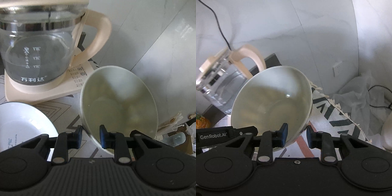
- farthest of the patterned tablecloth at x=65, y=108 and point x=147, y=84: point x=147, y=84
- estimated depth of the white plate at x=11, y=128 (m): 0.17
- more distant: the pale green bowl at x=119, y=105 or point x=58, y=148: pale green bowl at x=119, y=105
